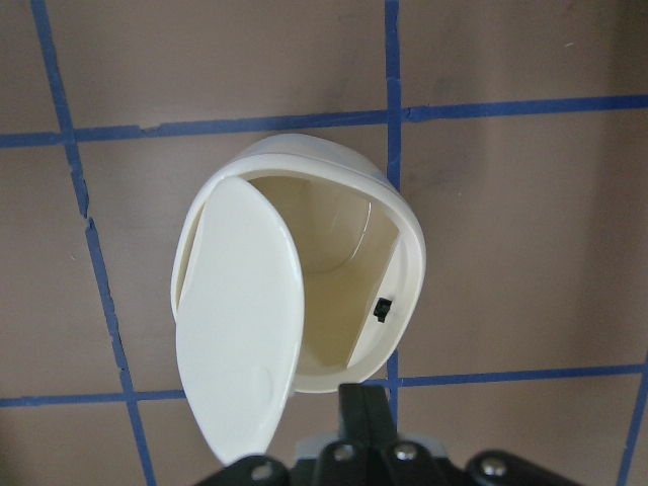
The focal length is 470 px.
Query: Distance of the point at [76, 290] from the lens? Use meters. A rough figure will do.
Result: 0.40m
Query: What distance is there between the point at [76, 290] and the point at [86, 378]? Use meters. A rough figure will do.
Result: 0.09m
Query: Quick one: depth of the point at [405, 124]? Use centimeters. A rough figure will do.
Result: 35cm
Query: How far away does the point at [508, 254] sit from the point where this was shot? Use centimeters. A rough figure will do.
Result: 39cm
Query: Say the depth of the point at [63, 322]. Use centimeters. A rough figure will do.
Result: 41cm
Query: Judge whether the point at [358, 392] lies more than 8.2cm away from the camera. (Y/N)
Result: Y
